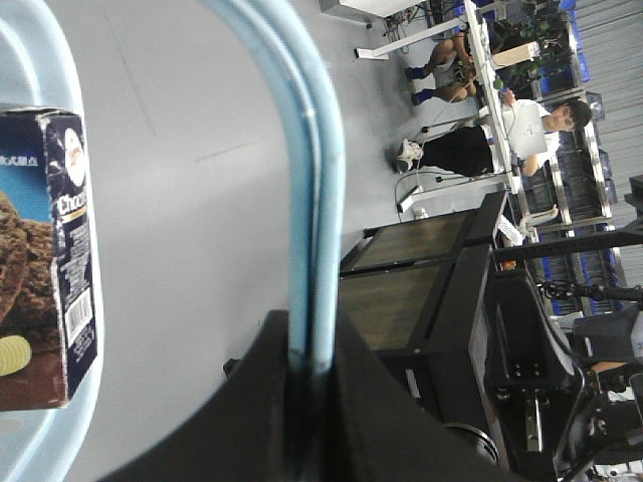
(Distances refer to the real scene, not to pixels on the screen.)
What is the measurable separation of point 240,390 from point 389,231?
2521mm

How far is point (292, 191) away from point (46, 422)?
204 millimetres

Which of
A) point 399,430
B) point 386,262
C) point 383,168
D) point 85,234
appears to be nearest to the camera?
point 399,430

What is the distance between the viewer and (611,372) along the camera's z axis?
38.8 centimetres

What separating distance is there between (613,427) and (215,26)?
185.5 centimetres

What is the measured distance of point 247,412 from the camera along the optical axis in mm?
74

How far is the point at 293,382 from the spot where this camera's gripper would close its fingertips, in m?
0.03

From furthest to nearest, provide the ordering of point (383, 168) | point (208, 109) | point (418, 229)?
point (383, 168) → point (418, 229) → point (208, 109)

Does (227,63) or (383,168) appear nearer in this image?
(227,63)

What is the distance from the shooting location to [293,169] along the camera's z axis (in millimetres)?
93

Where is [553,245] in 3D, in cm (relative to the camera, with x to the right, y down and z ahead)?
(84.2, 8.8, 172.7)

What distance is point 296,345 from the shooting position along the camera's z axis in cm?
10.0

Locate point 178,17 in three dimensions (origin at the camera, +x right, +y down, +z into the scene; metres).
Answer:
(-0.447, -0.691, 1.700)

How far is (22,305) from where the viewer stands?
0.21m

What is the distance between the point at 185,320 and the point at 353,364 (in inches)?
55.59

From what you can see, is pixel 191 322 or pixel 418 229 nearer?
pixel 191 322

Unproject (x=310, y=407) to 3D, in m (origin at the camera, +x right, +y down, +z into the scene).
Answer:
(0.000, 0.036, 0.095)

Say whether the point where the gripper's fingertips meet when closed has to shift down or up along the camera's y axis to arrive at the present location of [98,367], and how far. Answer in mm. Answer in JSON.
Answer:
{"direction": "down", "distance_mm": 45}

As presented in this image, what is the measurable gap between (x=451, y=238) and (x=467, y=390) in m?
1.02

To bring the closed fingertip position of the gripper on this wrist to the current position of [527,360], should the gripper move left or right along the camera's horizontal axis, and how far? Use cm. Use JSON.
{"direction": "right", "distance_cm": 15.8}

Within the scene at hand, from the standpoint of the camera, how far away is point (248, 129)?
1.94 meters

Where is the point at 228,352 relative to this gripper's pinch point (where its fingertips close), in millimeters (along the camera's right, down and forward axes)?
(-255, 389, 1443)

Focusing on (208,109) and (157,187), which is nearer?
(157,187)

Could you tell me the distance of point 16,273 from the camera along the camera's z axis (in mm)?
203

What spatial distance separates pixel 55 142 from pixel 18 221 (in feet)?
0.11

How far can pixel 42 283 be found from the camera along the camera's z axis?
206mm

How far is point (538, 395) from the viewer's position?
0.36 metres
